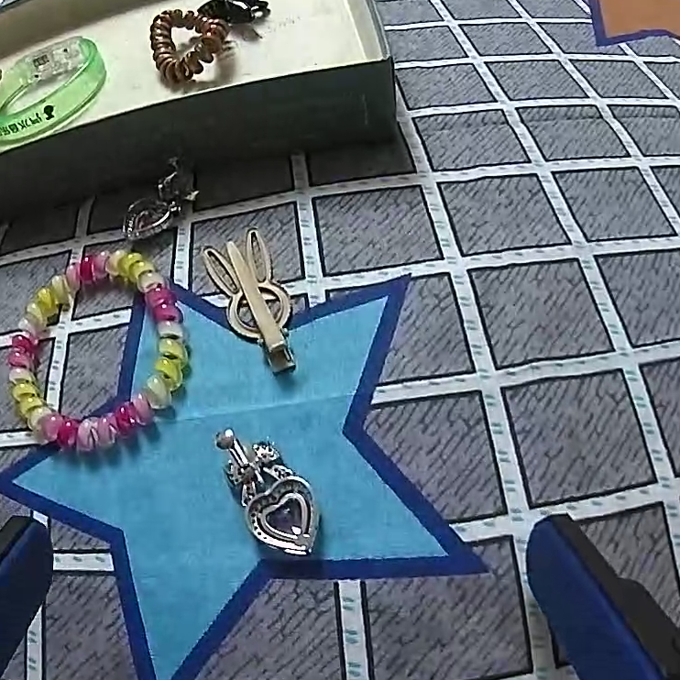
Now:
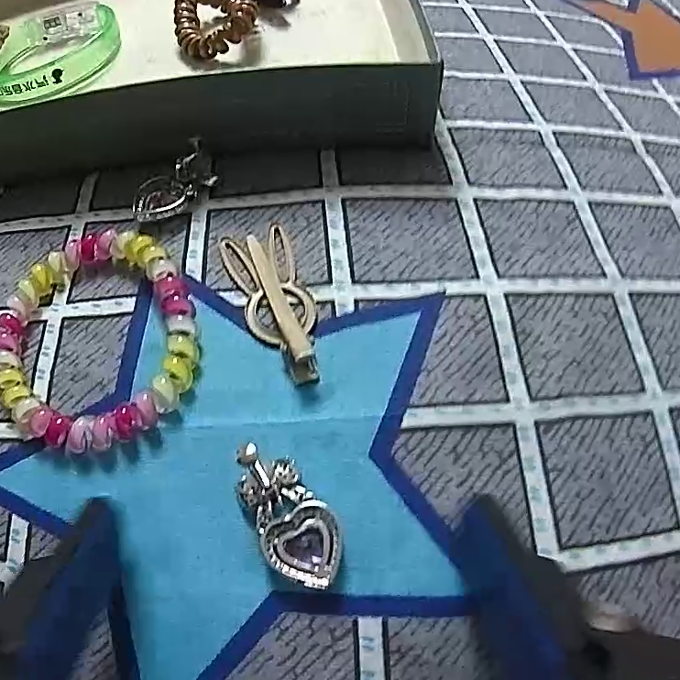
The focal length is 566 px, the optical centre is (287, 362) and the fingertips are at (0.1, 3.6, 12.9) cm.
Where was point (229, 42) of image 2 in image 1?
[203, 62]
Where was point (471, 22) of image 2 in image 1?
[436, 10]
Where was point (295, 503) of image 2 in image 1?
[275, 479]
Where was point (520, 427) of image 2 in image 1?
[486, 394]
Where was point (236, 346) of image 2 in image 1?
[220, 344]
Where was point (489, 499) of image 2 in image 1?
[459, 464]
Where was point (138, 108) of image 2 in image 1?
[124, 135]
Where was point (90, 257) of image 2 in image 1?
[88, 277]
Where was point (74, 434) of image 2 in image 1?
[82, 435]
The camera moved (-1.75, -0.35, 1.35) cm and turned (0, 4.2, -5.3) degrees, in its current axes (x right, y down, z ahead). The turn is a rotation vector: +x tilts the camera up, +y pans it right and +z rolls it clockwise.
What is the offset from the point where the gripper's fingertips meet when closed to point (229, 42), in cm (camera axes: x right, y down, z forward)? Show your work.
Match in image 1: (203, 62)
Lens distortion: significant, but it mostly cancels in the depth
With the camera's turn undone = (203, 62) rotated by (0, -4.2, 5.3) degrees = (189, 50)
Parallax in x = 189 - 229 = -40 px
Pixels from centre = 189 - 287 = -98 px
Depth = (focal length * move right - pixels from centre * move ahead) / parallax = (566 * (-1.75) - (-98) * 1.35) / (-40) = (-990.5 - (-132.3)) / (-40) = -858.2 / (-40) = 21.5 cm
Right of the camera ~ -2.5 cm
Down from the camera ~ -13.9 cm
Offset = (right, down, depth) - fingertips = (-2.5, -13.9, 21.5) - (0.1, 3.6, 12.9) = (-2.6, -17.5, 8.6) cm
Is that point where the fingertips would close? no
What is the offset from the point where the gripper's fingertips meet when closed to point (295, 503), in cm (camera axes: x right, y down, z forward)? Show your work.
Match in image 1: (275, 479)
Lens distortion: small
With the camera's turn undone = (275, 479) rotated by (0, -4.2, 5.3) degrees = (223, 476)
Parallax in x = 223 - 295 = -72 px
Pixels from centre = 223 - 287 = -64 px
Depth = (focal length * move right - pixels from centre * move ahead) / parallax = (566 * (-1.75) - (-64) * 1.35) / (-72) = (-990.5 - (-86.4)) / (-72) = -904.1 / (-72) = 12.6 cm
Right of the camera = (x - centre x) * depth / focal length = (295 - 287) * 12.6 / 566 = 0.2 cm
Down from the camera = (y - centre y) * depth / focal length = (503 - 362) * 12.6 / 566 = 3.1 cm
Offset = (right, down, depth) - fingertips = (0.2, 3.1, 12.6) - (0.1, 3.6, 12.9) = (0.1, -0.5, -0.3) cm
Is that point where the fingertips would close? yes
